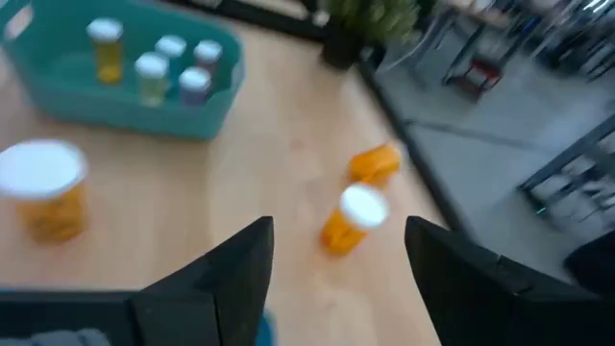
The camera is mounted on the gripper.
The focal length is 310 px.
If the orange bottle seen at 359,214 were pushed straight away from the white cap seen at 43,166, which way would it move from the camera's view, left or right?
Answer:
Right
For an observer opposite the camera and looking at it, does the white cap seen at 43,166 appear to the right of the orange bottle seen at 359,214?
Answer:
Yes
